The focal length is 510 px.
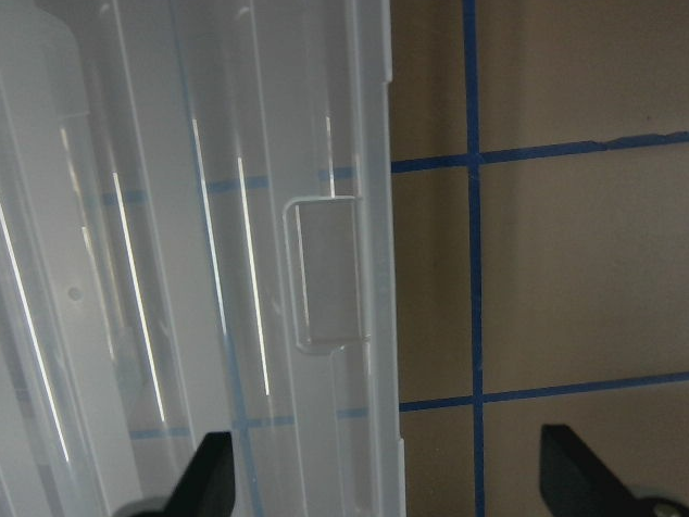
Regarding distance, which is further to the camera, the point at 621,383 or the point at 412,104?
the point at 621,383

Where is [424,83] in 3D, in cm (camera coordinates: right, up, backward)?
(6.5, 14.4, -41.3)

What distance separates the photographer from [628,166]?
1.434 feet

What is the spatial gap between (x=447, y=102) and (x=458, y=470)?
372mm

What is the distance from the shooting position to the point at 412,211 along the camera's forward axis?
44.5 cm

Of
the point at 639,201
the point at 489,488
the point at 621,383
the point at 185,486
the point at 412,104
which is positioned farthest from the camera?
the point at 489,488

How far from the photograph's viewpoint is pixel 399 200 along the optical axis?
0.442 meters

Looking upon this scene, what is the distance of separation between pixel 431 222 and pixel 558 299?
0.144 meters

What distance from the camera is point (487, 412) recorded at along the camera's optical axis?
1.673 ft

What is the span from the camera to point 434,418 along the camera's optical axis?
1.675 ft

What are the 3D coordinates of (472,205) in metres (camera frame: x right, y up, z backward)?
(0.112, 0.046, -0.445)

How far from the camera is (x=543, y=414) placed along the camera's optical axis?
1.681 ft

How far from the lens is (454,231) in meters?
0.452

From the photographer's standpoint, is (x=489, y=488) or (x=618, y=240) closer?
(x=618, y=240)

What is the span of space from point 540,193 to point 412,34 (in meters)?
0.175

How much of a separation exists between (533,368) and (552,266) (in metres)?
0.106

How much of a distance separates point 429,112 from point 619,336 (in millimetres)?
285

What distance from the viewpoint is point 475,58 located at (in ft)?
1.337

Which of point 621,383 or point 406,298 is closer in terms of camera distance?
point 406,298

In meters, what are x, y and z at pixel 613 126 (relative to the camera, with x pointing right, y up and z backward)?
(0.228, 0.112, -0.427)

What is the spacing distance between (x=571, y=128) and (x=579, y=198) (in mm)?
62

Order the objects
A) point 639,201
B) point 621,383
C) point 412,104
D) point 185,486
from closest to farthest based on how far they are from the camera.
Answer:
point 185,486
point 412,104
point 639,201
point 621,383

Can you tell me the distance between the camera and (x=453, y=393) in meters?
0.502
